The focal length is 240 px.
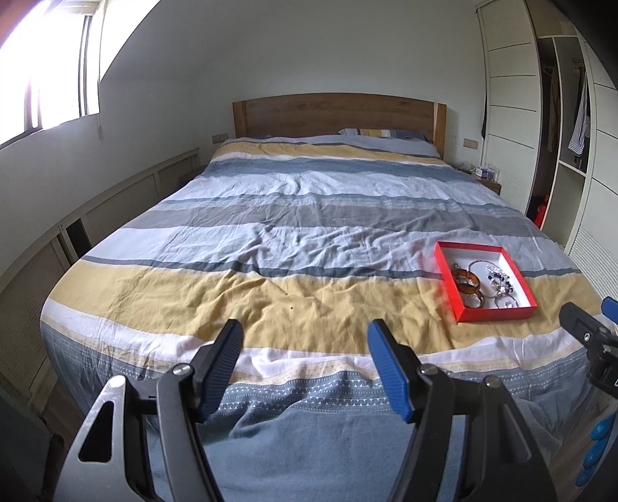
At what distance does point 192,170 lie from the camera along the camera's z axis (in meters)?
1.985

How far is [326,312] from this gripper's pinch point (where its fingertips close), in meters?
0.245

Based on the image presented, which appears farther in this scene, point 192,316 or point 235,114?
point 235,114

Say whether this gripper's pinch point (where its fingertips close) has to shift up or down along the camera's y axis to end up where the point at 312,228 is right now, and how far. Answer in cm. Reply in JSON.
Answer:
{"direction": "up", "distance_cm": 11.7}

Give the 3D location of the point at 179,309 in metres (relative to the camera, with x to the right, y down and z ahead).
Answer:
(-0.231, 0.091, 0.386)

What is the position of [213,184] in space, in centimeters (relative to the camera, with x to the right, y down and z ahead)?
(-44.2, -36.1, 104.0)

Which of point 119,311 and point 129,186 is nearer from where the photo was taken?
point 119,311

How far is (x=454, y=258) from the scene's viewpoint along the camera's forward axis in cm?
48.5

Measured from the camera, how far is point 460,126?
1580 millimetres

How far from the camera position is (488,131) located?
4.861 feet

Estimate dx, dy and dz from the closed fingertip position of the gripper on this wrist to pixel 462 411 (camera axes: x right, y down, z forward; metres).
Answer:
(0.057, 0.020, -0.072)

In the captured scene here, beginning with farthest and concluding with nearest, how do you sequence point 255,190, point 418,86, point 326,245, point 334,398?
point 418,86 → point 255,190 → point 326,245 → point 334,398

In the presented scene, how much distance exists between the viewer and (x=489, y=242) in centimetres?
52.3

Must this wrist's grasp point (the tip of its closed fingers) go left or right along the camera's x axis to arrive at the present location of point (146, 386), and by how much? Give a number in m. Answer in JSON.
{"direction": "left", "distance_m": 0.059}

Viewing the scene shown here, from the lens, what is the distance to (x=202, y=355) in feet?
0.277

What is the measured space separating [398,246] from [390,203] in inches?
10.81

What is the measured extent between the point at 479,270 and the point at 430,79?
197.6 cm

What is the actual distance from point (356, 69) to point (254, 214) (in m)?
1.740

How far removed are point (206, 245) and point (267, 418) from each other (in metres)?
0.450

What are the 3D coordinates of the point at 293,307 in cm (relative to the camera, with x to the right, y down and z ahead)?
(-2.0, 7.9, 38.8)

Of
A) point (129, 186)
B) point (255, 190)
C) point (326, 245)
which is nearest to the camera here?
point (326, 245)

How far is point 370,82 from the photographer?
4.982 ft

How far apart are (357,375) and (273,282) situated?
0.816 ft

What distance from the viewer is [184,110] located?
1.629 metres

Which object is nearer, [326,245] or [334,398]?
[334,398]

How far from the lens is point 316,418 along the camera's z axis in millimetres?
216

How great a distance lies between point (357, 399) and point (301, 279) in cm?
25.9
